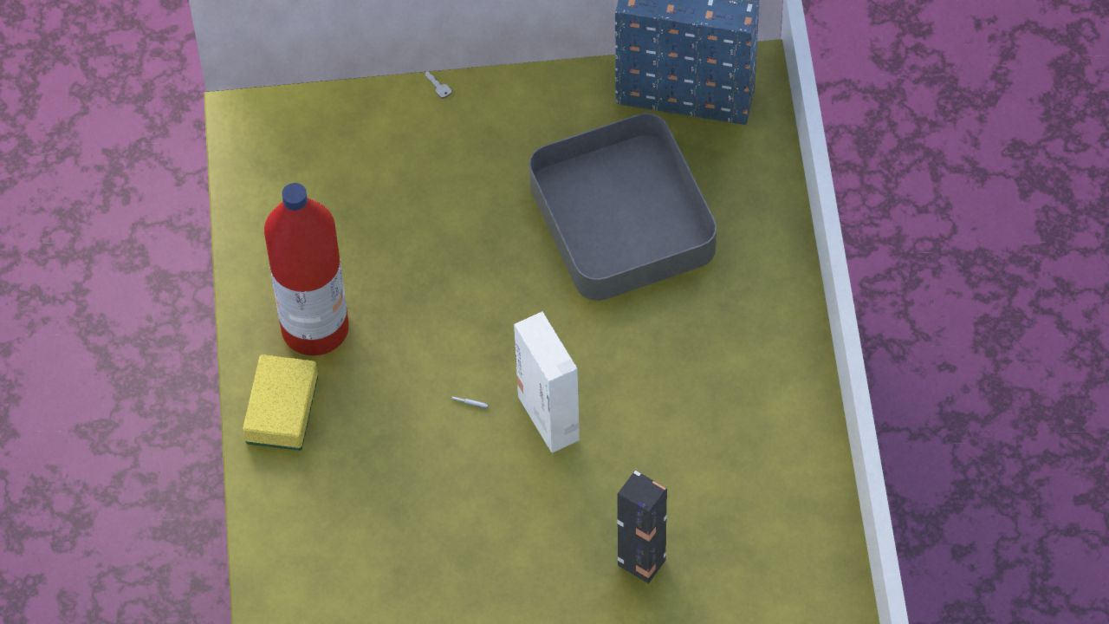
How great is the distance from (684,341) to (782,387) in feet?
0.47

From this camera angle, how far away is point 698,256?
4308 millimetres

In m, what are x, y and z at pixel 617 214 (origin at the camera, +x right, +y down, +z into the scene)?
(0.083, -0.128, 4.375)

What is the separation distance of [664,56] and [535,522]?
0.66 m

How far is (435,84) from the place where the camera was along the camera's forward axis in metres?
4.49

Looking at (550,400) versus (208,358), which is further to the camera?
(208,358)

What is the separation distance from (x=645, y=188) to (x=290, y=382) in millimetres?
553

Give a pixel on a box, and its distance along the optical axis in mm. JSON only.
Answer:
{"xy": [642, 526], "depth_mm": 3974}

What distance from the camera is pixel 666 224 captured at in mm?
4365

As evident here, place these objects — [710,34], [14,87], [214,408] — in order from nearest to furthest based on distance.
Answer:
1. [710,34]
2. [214,408]
3. [14,87]

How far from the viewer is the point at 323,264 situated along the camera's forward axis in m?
4.11

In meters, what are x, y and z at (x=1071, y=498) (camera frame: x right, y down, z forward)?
(0.782, 0.282, 5.022)

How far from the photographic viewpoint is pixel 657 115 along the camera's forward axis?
4.40 meters

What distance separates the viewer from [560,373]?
404.4cm

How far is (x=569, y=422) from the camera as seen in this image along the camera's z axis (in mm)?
4148

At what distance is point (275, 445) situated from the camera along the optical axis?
4199 mm

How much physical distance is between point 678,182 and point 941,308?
3.060 feet

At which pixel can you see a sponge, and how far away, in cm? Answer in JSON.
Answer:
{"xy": [281, 402], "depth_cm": 419.4}
